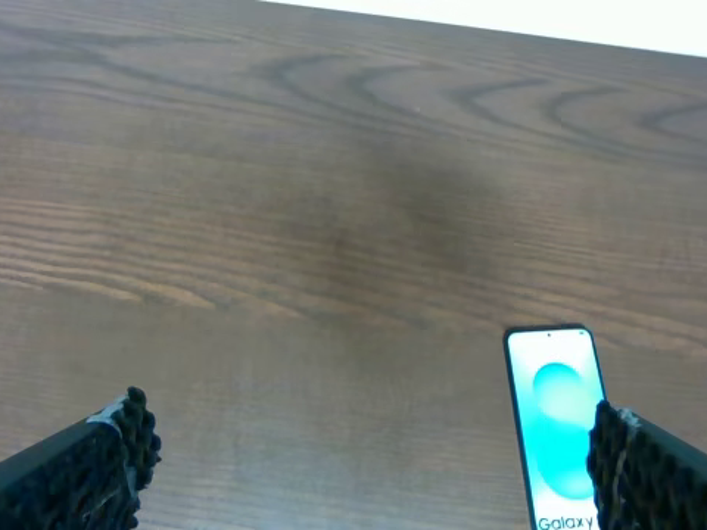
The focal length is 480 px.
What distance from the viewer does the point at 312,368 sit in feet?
1.26

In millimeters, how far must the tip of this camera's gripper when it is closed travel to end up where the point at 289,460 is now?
292

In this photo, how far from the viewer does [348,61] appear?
505 mm

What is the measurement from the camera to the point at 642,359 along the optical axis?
0.39m

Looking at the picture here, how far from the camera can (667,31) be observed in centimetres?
50.6

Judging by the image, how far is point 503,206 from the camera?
0.45 metres

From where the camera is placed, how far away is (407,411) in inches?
14.75

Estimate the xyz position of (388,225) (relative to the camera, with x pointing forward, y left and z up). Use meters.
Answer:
(0.435, -0.032, 0.035)

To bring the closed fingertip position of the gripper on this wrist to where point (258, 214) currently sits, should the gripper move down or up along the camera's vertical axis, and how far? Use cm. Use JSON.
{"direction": "up", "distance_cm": 8.0}

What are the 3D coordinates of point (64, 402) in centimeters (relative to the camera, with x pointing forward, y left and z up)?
(37.1, 21.9, -10.4)

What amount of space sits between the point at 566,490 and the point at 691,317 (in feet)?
0.65

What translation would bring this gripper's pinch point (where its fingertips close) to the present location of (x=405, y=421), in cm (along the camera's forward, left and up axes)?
(27.7, -3.7, -8.9)

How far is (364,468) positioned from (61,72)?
1.557ft

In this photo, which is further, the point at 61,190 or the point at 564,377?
the point at 61,190

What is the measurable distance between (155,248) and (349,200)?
17.5 centimetres

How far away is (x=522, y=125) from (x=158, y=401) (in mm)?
420

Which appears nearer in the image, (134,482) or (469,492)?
(134,482)

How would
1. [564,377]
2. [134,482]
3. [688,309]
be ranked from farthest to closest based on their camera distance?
[688,309]
[564,377]
[134,482]

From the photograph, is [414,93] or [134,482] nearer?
[134,482]

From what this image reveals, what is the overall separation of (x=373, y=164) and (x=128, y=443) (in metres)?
0.39

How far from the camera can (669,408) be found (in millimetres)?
380

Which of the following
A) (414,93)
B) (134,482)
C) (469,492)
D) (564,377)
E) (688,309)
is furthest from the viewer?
(414,93)

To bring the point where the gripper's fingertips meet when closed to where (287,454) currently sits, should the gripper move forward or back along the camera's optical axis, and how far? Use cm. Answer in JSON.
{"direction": "forward", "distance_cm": 26.6}

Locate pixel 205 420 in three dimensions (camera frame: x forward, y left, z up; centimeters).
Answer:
(36.8, 11.2, -11.8)

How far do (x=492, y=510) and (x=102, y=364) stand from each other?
12.57 inches

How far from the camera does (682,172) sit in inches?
18.38

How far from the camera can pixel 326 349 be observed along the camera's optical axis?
1.283 ft
